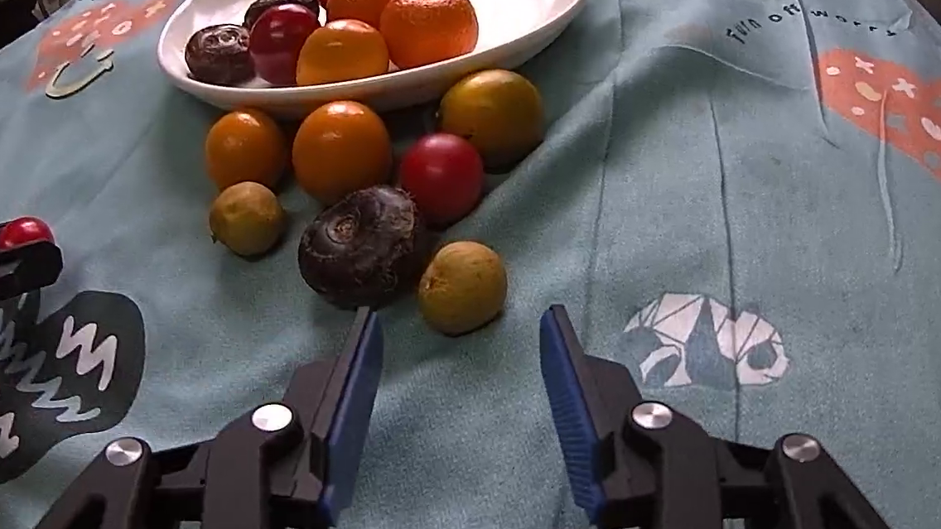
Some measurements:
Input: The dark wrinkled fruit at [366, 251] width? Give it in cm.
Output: 4.2 cm
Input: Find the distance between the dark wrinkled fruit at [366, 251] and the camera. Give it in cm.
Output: 15.0 cm
